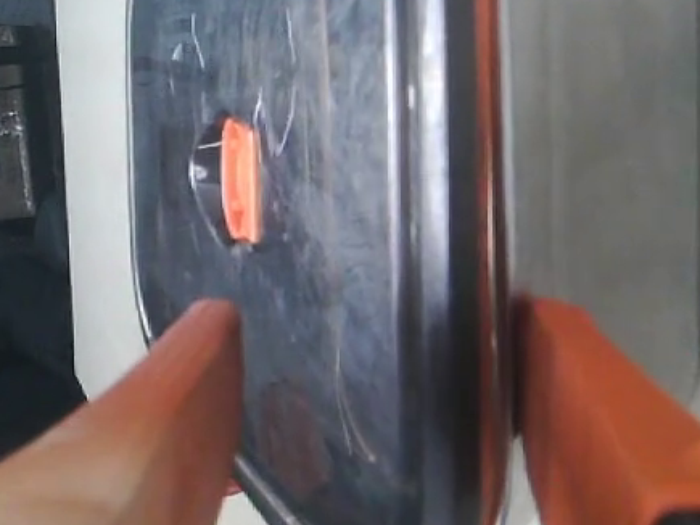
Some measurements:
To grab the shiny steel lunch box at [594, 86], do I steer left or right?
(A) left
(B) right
(B) right
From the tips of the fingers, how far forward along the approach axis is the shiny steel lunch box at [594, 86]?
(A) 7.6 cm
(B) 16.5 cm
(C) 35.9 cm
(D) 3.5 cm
(D) 3.5 cm
